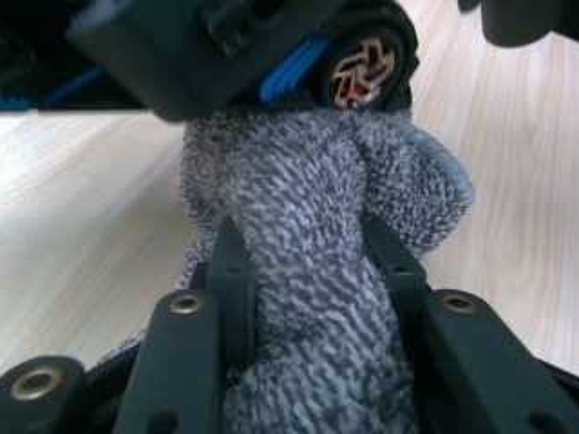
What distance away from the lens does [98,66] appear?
62 millimetres

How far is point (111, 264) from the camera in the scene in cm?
13.8

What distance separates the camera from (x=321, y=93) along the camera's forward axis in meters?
0.088

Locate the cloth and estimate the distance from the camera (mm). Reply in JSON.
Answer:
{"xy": [313, 201], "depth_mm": 80}

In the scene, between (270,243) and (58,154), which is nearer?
(270,243)

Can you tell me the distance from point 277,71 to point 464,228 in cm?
14.5

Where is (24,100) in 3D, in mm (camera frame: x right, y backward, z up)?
(-44, -61, 19)

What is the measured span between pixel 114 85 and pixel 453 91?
248mm

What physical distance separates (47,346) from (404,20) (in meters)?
0.134

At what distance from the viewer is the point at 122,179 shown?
0.160 metres

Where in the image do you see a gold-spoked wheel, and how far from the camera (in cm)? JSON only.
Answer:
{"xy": [362, 67], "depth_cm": 8.9}

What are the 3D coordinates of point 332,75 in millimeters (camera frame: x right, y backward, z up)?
(9, -86, 31)

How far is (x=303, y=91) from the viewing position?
87 millimetres

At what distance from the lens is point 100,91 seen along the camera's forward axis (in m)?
0.067

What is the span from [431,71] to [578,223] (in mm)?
130

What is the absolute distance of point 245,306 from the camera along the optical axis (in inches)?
2.90

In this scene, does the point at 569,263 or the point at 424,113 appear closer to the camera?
the point at 569,263

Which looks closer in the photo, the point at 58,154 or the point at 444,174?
the point at 444,174

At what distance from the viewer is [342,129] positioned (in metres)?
0.088
